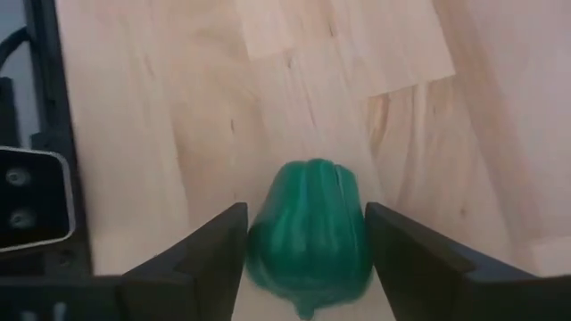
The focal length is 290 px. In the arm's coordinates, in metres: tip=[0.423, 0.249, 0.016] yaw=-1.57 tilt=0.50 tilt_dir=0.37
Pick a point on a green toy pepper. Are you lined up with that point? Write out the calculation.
Green toy pepper: pixel (307, 236)
Spot straight below the gripper: (310, 211)
Offset right in the image ≈ 0.000 m
Offset up in the image ≈ -0.007 m
Image right, in the arm's axes = (cos(yaw), sin(yaw)) = (cos(-1.57), sin(-1.57)) = (0.001, -1.000)
Image up, in the arm's axes = (-sin(yaw), cos(yaw)) = (1.000, 0.001)
Move = offset right × image right + offset up × image up = 0.000 × (0.001, -1.000) + (-0.007) × (1.000, 0.001) = (-0.007, 0.000) m
Target = tip + move = (0.423, 0.249) + (-0.007, 0.000) = (0.416, 0.249) m
Length of the move = √((-0.007)² + 0.000²) = 0.007 m
Lined up (within 0.02 m)? 0.007 < 0.02, so yes
